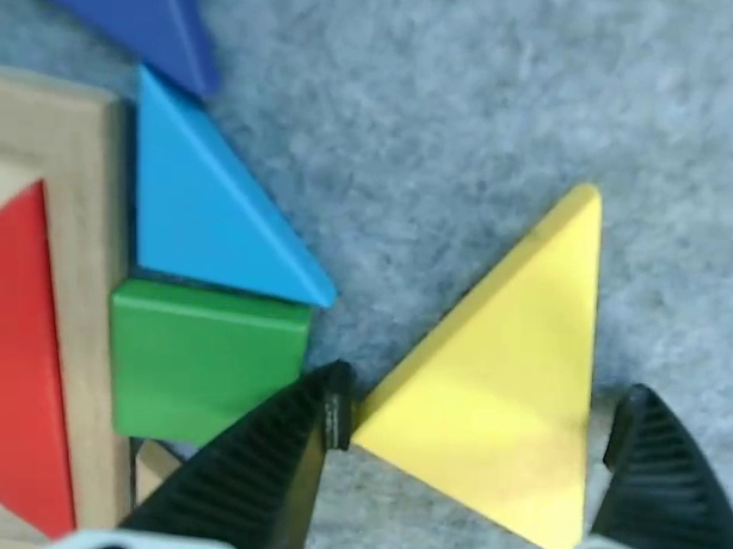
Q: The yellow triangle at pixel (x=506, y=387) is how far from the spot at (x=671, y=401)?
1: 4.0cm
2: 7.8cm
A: 1: 4.0cm
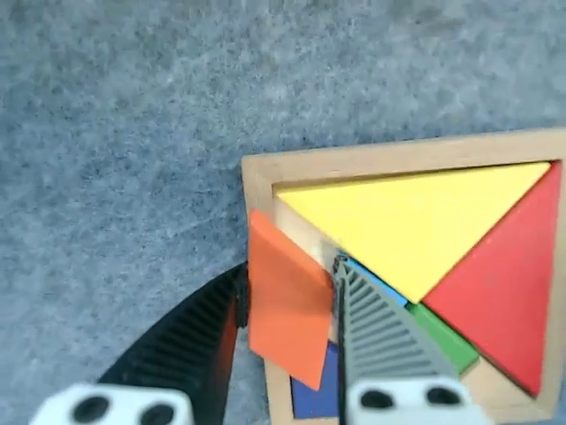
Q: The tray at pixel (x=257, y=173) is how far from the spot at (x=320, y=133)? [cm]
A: 2.8cm
